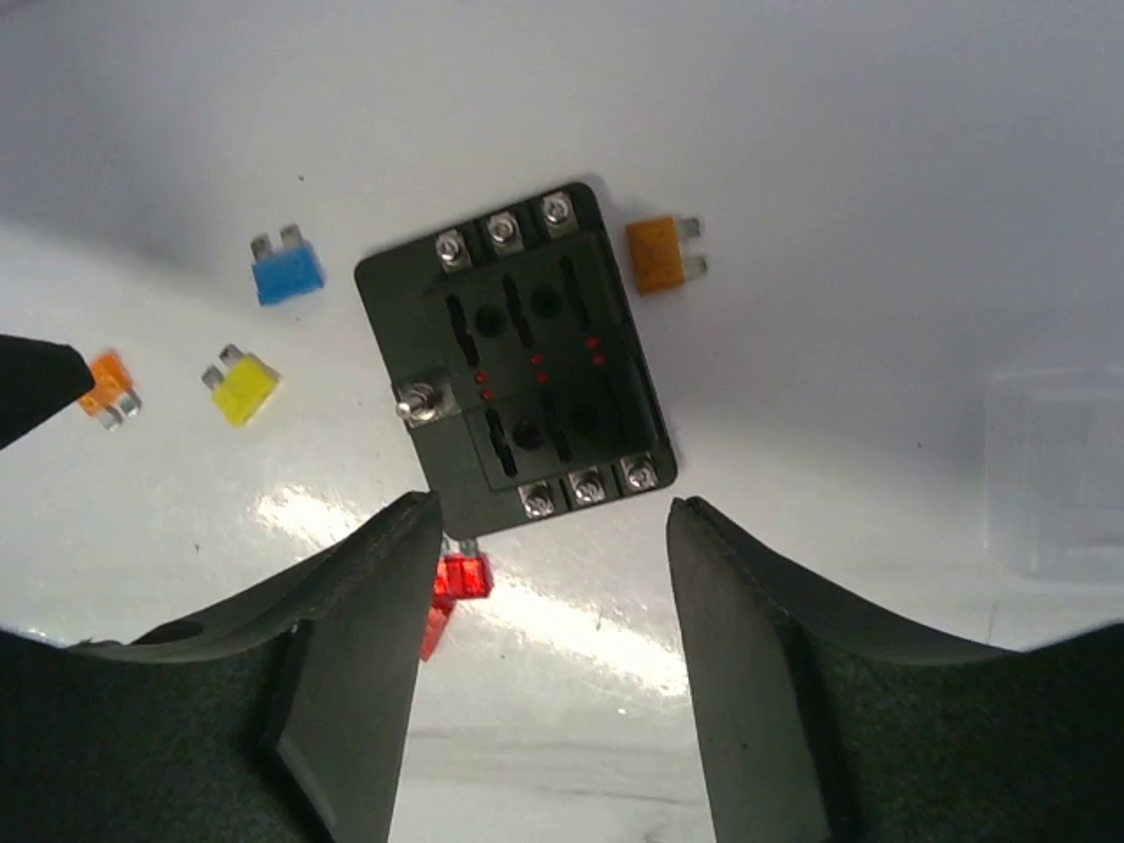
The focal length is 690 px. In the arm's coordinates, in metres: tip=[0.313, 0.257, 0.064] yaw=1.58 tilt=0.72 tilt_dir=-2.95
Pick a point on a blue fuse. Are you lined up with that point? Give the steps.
Blue fuse: at (287, 273)
Going straight down, the gripper lands at: (564, 476)
Error right in the image ≈ -0.082 m
Error up in the image ≈ 0.053 m
Image right, in the arm's axes = (cos(yaw), sin(yaw)) = (cos(1.58), sin(1.58)) = (-0.009, 1.000)
Image up, in the arm's axes = (-sin(yaw), cos(yaw)) = (-1.000, -0.009)
Move = error right × image right + error up × image up = -0.082 × (-0.009, 1.000) + 0.053 × (-1.000, -0.009) = (-0.052, -0.082) m
Target = tip + move = (0.313, 0.257) + (-0.052, -0.082) = (0.261, 0.175) m
Distance to move = √((-0.052)² + (-0.082)²) = 0.097 m
Lined up (within 0.02 m)? 0.097 ≥ 0.02, so no
